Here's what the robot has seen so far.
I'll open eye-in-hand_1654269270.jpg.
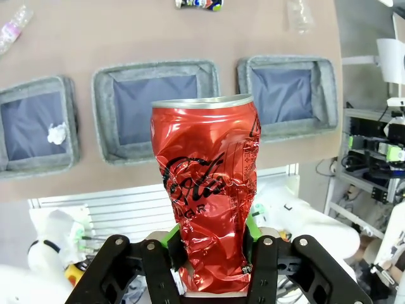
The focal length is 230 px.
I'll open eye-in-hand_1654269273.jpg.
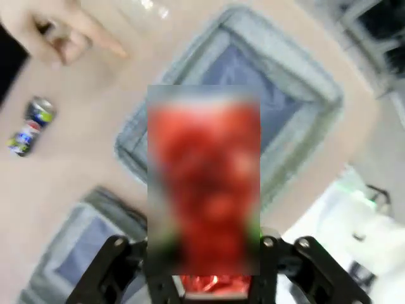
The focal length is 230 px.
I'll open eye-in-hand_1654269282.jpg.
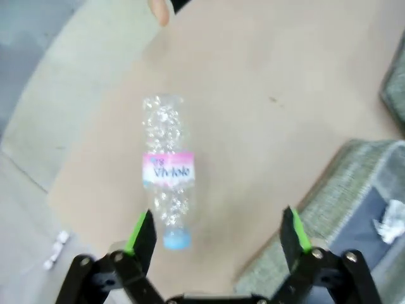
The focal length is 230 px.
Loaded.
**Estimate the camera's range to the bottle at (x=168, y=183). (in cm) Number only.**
22.8

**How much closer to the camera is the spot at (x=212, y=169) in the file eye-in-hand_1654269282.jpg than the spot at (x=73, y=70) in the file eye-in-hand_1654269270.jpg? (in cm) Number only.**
21.0

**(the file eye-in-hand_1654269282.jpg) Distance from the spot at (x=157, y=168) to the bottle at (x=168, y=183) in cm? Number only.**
1.9

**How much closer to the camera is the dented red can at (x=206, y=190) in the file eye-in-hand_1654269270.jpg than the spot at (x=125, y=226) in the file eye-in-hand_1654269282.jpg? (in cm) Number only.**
18.3

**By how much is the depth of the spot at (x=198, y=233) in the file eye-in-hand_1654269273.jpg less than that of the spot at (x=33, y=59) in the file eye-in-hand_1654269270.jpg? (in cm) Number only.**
34.0

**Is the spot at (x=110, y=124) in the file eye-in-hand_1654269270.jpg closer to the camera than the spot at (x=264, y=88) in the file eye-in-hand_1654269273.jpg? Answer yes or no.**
No.

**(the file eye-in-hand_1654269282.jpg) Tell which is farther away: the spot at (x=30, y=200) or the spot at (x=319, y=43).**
spot at (x=30, y=200)

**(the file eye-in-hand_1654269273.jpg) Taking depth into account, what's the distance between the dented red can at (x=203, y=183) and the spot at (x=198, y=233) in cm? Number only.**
2.5

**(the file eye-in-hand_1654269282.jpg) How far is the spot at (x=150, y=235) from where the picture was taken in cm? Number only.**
12.8

